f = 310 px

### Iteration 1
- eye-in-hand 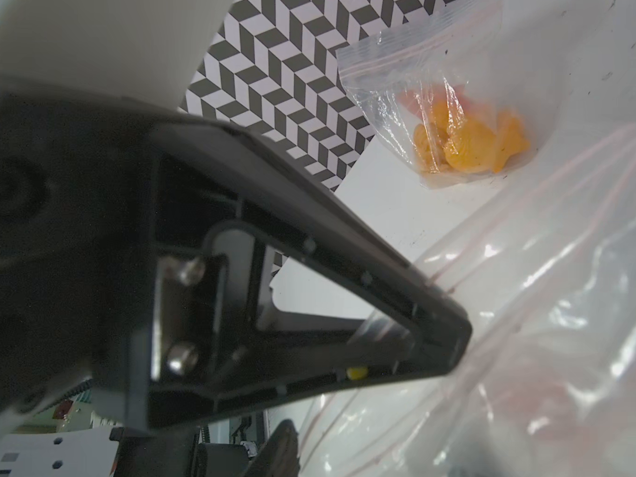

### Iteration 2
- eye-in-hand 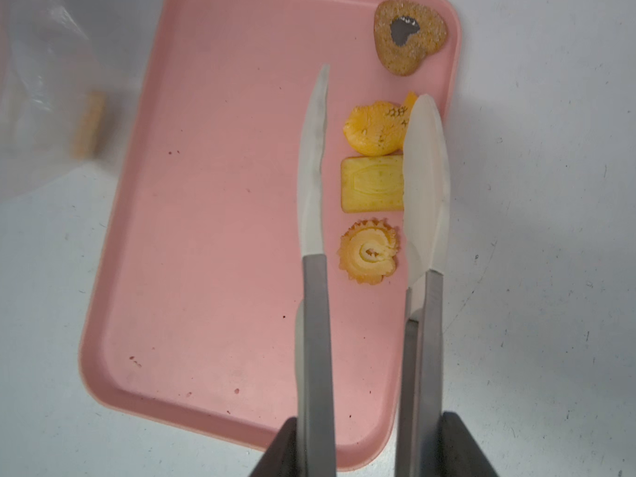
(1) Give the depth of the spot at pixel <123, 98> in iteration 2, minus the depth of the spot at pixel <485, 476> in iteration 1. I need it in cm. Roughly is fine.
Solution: 21 cm

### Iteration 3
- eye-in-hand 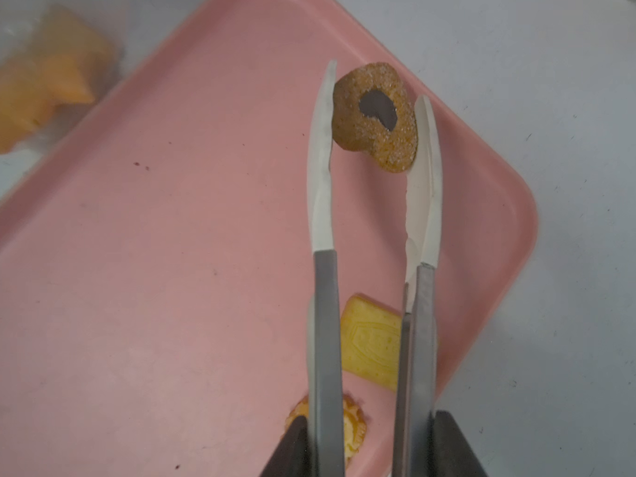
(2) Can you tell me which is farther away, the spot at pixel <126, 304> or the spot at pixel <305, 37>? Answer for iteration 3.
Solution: the spot at pixel <305, 37>
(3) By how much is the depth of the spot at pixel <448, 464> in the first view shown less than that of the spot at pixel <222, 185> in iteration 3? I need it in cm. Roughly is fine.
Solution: 10 cm
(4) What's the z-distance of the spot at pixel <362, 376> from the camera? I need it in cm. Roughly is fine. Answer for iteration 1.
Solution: roughly 8 cm
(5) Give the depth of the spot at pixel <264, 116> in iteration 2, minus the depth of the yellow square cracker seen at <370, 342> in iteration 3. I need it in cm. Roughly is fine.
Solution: 9 cm
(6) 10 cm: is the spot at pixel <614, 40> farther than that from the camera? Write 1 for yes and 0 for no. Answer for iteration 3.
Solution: 1
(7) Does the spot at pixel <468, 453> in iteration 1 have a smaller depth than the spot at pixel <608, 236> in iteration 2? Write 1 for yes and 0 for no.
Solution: 1
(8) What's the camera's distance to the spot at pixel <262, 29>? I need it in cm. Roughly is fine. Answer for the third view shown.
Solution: roughly 20 cm
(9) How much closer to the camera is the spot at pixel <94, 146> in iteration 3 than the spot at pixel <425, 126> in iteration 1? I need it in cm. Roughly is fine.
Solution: 10 cm
